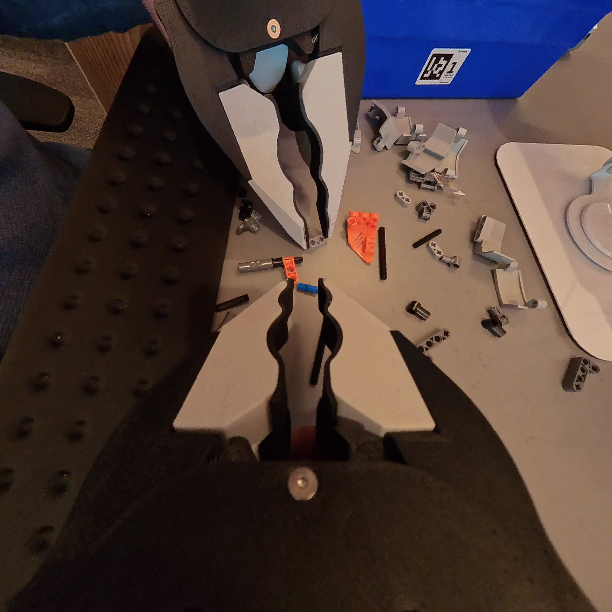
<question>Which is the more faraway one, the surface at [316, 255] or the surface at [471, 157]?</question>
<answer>surface at [471, 157]</answer>
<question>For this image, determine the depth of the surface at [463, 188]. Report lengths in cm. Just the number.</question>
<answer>24.5</answer>
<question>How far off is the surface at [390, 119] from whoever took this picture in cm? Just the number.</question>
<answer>22.5</answer>
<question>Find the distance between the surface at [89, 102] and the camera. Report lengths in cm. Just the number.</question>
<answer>114.1</answer>
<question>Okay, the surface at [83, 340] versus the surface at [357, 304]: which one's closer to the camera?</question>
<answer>surface at [357, 304]</answer>
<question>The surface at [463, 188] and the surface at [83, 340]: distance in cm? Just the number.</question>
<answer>31.9</answer>
